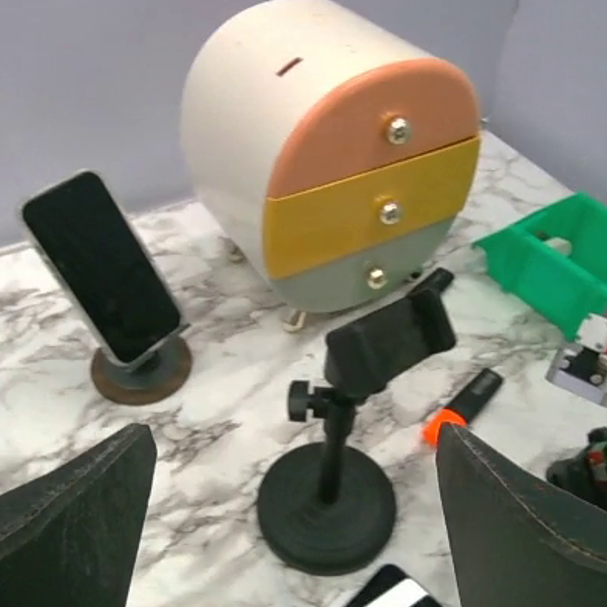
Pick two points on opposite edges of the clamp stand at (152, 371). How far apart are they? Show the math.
Real size ~ 9.0 cm
Opposite edges: (93, 382), (192, 364)
Size in pixels = sqrt((192 - 93)**2 + (382 - 364)**2) = 101 px
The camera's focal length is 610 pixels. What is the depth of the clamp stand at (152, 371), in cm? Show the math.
Depth = focal length * real size / size in pixels = 610 * 9.0 / 101 = 54.4 cm
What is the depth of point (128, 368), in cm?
50.4
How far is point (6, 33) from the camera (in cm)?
54.1
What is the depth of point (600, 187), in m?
0.815
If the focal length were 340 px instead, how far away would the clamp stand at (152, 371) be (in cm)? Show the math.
Depth = focal length * real size / size in pixels = 340 * 9.0 / 101 = 30.3 cm
